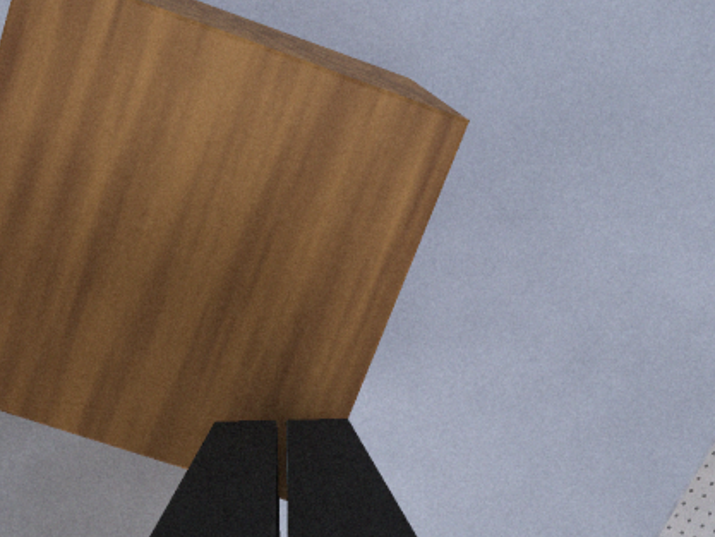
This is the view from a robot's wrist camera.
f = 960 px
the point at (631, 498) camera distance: 16.8 centimeters.
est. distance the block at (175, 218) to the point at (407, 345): 6.6 centimeters.
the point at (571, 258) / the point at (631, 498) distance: 4.5 centimeters.
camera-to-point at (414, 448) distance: 16.2 centimeters.
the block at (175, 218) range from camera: 10.0 centimeters.
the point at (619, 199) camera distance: 15.3 centimeters.
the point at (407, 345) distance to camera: 15.7 centimeters.
